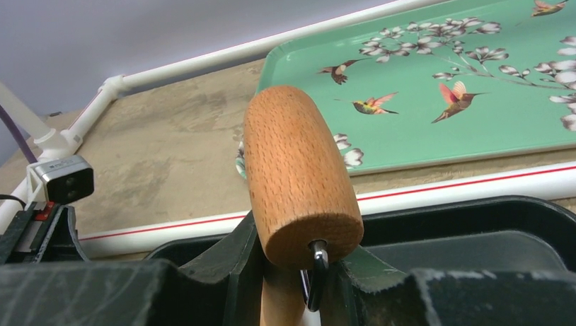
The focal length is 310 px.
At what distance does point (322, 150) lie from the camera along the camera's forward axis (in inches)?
3.55

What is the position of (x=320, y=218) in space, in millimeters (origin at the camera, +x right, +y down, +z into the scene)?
(8, 14, 76)

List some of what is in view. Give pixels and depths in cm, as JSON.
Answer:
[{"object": "green tray", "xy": [499, 129], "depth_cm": 27.6}]

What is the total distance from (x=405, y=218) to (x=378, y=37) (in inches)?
12.94

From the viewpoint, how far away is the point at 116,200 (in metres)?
0.39

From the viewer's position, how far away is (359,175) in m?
0.29

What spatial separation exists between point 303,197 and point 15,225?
0.27 meters

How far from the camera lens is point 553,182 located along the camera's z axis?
0.678 ft

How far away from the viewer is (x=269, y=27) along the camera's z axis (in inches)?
21.20

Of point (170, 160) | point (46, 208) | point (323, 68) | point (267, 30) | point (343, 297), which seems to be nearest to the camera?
point (343, 297)

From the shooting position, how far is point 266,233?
7.8cm

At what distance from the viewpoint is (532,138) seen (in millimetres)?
258

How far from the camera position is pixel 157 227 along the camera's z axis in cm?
29.2

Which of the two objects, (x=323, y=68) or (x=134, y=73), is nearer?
(x=323, y=68)

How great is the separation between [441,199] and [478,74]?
0.19 m

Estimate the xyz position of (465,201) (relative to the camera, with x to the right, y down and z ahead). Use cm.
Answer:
(13.0, 2.8, 21.9)

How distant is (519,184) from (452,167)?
0.196ft

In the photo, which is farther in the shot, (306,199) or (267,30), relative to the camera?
(267,30)
